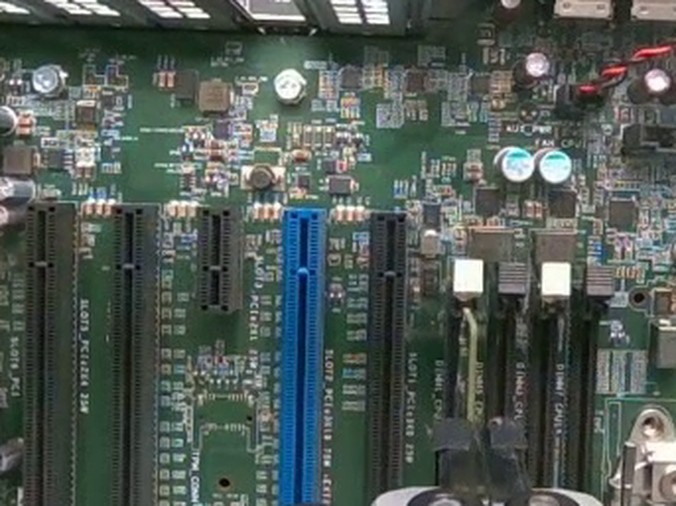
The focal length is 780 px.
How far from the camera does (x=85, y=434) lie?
0.677 ft

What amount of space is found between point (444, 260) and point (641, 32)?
0.248 feet

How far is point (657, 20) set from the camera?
0.555ft

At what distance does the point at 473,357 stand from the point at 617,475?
0.158 feet

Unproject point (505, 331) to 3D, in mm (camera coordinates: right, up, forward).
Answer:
(42, -19, 191)

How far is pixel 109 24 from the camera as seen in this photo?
0.194m

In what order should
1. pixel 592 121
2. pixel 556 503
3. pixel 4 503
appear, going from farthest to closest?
pixel 4 503 > pixel 592 121 > pixel 556 503

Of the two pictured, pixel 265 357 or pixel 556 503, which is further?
pixel 265 357

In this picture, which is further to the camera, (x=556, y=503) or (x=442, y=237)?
(x=442, y=237)

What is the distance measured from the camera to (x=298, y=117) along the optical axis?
0.194 meters

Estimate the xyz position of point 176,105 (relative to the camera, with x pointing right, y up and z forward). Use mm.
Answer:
(-39, 37, 196)

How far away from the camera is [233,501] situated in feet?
0.673

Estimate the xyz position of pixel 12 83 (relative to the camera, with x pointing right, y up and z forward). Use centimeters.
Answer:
(-8.0, 4.2, 19.9)

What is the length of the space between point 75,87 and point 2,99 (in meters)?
0.018

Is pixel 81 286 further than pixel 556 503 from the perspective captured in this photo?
Yes

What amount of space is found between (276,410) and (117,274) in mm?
51

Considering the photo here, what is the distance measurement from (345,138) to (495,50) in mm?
43

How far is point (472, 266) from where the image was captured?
0.175m

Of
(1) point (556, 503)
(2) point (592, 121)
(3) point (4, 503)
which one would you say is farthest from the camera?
(3) point (4, 503)

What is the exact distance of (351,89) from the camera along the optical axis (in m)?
0.192

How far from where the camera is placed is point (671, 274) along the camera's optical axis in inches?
7.44

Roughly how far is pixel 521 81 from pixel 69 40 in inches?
4.40

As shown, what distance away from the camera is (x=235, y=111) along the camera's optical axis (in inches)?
7.69
